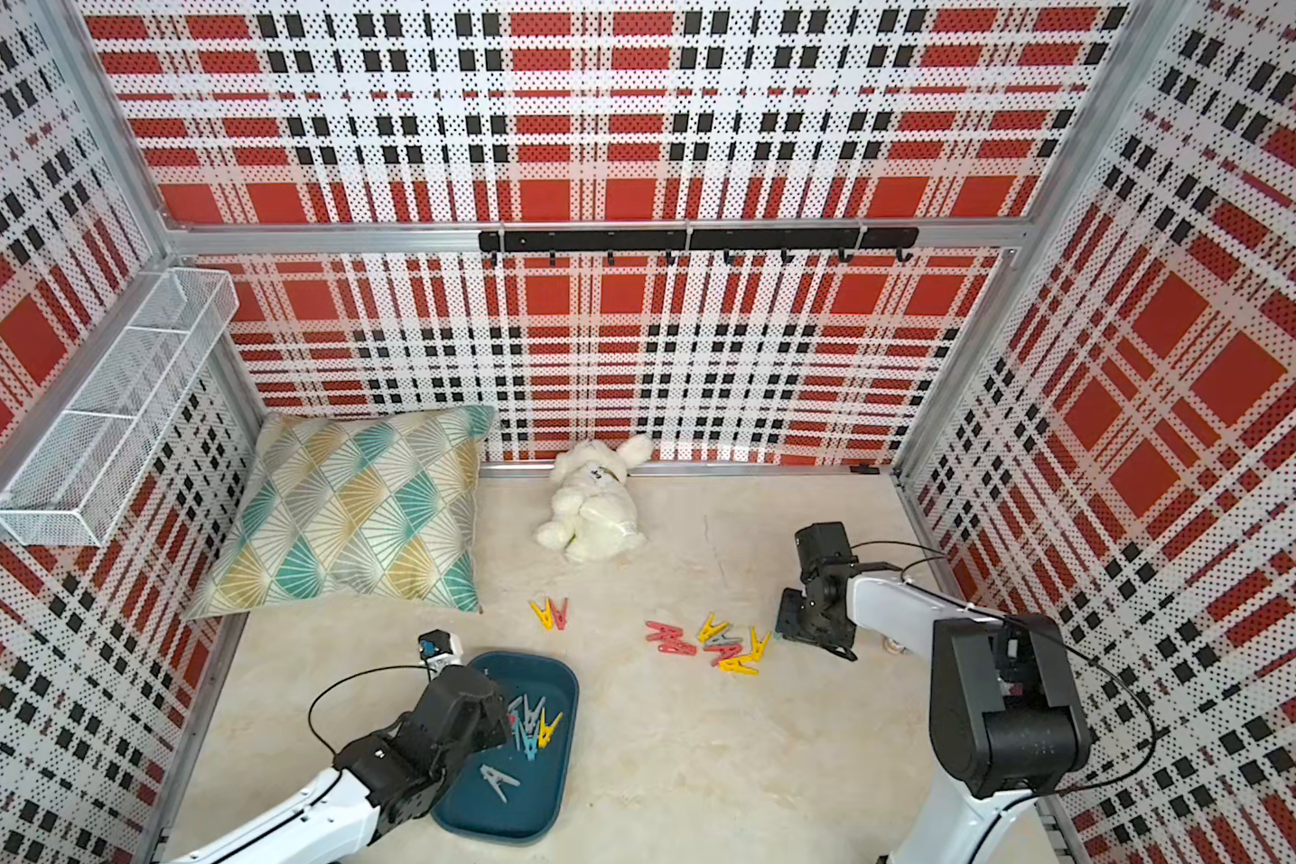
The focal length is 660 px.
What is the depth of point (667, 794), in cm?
87.1
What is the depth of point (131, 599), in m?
0.864
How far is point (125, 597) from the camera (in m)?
0.853
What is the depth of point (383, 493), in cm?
97.8
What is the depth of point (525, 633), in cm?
105.2
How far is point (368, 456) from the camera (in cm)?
102.2
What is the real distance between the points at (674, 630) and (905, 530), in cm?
47.1
